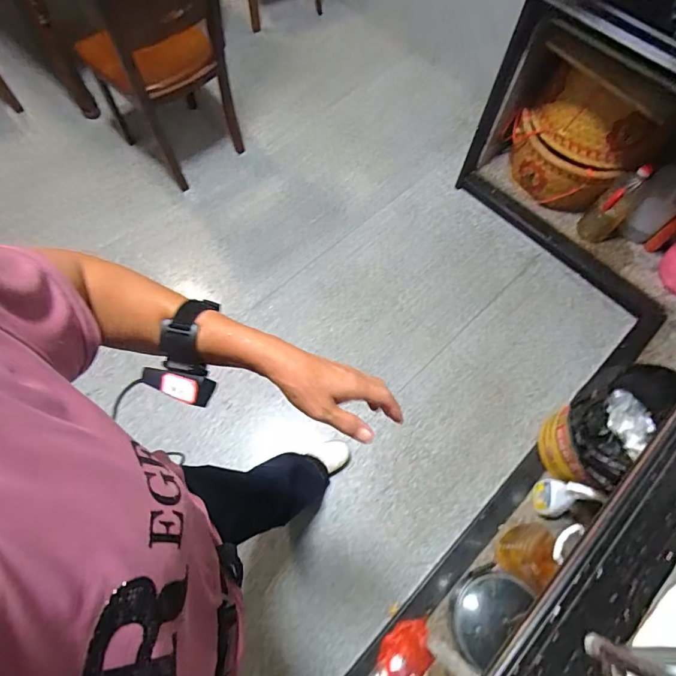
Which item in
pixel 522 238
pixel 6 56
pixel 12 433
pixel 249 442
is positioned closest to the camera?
pixel 12 433

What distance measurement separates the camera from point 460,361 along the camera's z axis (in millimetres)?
1537

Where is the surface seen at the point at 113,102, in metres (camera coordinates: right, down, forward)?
(-0.966, -1.015, 1.865)

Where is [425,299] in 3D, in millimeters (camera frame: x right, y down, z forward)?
(332, -146, 1640)

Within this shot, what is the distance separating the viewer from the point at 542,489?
1239 millimetres

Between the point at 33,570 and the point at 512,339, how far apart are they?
1.578 m

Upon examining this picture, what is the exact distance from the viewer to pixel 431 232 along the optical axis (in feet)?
5.727

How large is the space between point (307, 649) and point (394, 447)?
597mm

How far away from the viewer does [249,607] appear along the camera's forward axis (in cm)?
115.7

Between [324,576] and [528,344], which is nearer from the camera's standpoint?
[324,576]

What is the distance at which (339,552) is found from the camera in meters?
1.281

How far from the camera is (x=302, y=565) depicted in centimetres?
127.7

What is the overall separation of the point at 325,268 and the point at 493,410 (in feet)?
2.616

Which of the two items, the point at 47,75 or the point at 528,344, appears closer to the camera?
the point at 528,344

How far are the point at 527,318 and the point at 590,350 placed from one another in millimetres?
236

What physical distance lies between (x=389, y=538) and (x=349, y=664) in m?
0.326

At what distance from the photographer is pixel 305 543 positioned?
1.303 m

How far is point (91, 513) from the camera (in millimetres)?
223

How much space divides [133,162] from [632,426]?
6.773 feet

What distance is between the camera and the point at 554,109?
144.5 centimetres

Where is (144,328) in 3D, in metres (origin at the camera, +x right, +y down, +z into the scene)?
(-0.186, -0.009, 0.415)

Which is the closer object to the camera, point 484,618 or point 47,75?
point 484,618

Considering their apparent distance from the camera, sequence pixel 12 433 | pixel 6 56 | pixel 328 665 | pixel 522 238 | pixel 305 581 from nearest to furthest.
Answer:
pixel 12 433 < pixel 328 665 < pixel 305 581 < pixel 522 238 < pixel 6 56
